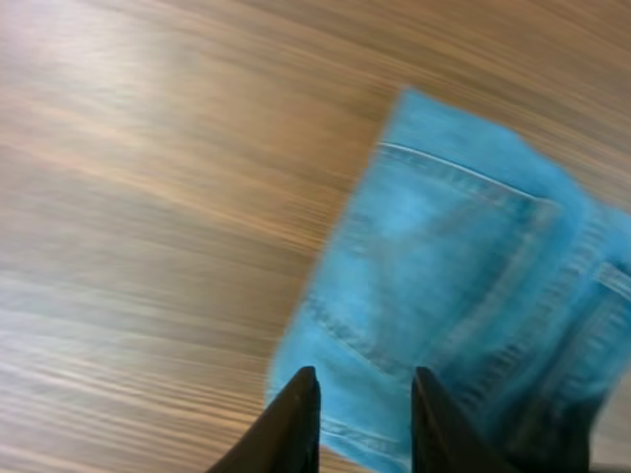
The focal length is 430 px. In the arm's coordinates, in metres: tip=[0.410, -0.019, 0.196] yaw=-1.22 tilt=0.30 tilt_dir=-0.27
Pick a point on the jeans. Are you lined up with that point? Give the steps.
Jeans: at (489, 280)
Where the gripper would land: (315, 222)
Offset right in the image ≈ 0.132 m
Offset up in the image ≈ -0.048 m
Image right, in the arm's axes = (cos(yaw), sin(yaw)) = (cos(-1.22), sin(-1.22)) = (0.344, -0.939)
Image up, in the arm's axes = (-sin(yaw), cos(yaw)) = (0.939, 0.344)
Move = offset right × image right + offset up × image up = 0.132 × (0.344, -0.939) + (-0.048) × (0.939, 0.344) = (0.000, -0.140) m
New position = tip + move = (0.410, -0.019) + (0.000, -0.140) = (0.410, -0.159) m
Length of the move = √(0.000² + (-0.140)²) = 0.140 m
Lined up (within 0.02 m)? 0.140 ≥ 0.02, so no
